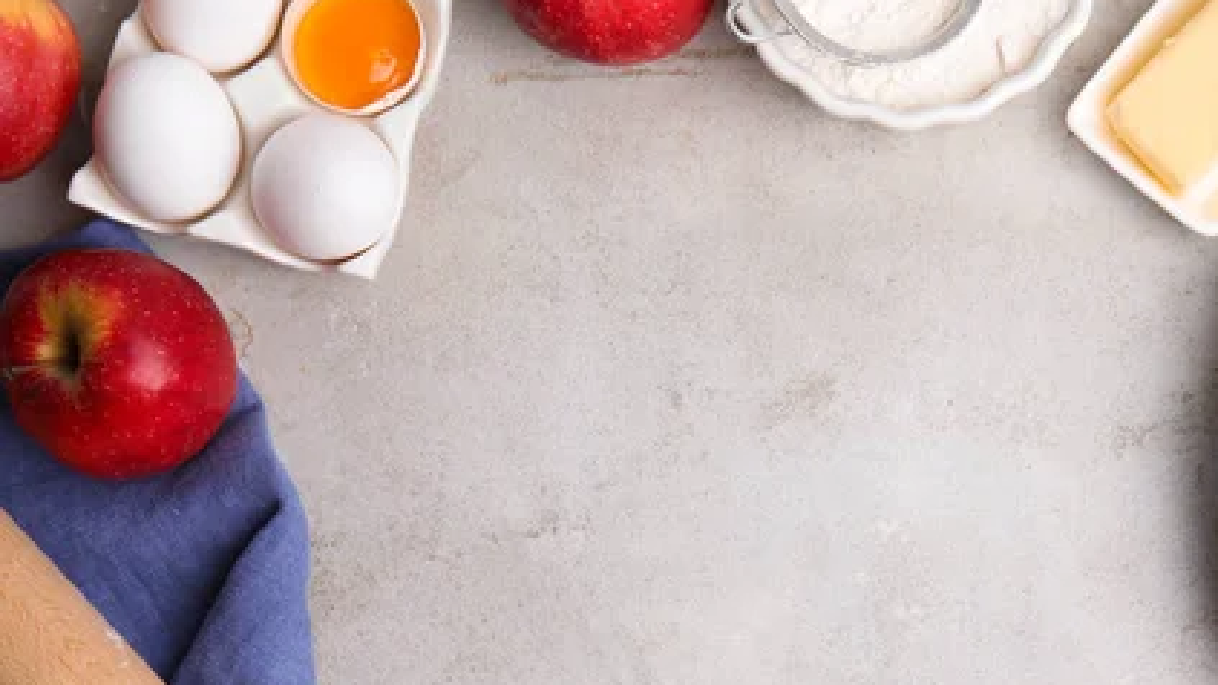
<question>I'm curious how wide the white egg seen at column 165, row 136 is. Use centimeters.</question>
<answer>I'd estimate 4.5 centimeters.</answer>
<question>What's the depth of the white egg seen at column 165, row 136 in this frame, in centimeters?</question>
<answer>I'd say 86.8 centimeters.</answer>
